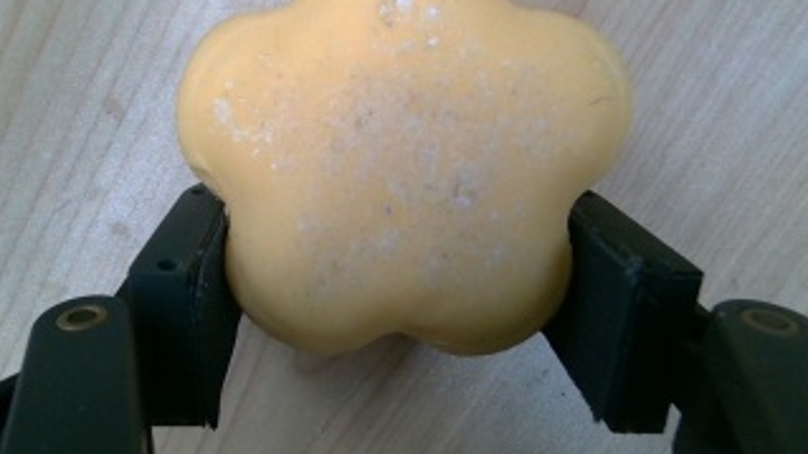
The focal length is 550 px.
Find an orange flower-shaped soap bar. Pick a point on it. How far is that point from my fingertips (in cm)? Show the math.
Where the fingertips would meet: pixel (378, 220), depth ≈ 11.2 cm
Orange flower-shaped soap bar: pixel (406, 112), depth ≈ 6.2 cm
Ahead = object depth − fingertip depth = 6.2 − 11.2 = -5.0 cm
Right of the fingertips ≈ -0.1 cm
Down from the fingertips ≈ -1.3 cm
Total distance = √(ahead² + right² + down²) = √((-5.0)² + (-0.1)² + (-1.3)²) = 5.2 cm
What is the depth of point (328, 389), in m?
0.11
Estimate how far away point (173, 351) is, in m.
0.07
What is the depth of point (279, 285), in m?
0.07
